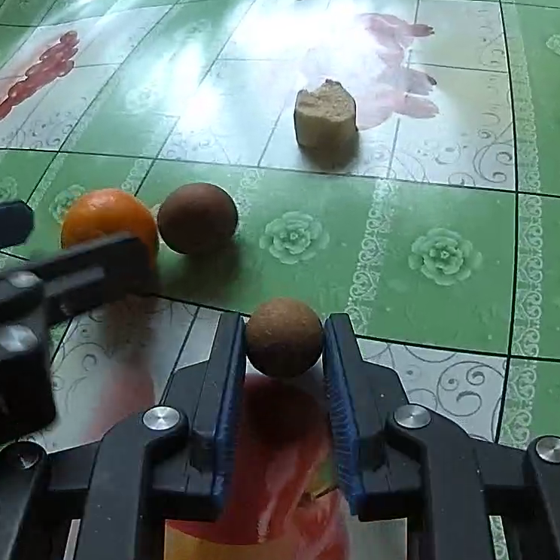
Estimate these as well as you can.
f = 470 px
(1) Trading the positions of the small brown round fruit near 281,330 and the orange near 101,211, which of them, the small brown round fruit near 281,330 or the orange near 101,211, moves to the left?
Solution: the small brown round fruit
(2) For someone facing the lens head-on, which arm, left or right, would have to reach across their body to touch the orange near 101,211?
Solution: left
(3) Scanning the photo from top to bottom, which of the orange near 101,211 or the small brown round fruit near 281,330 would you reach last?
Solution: the small brown round fruit
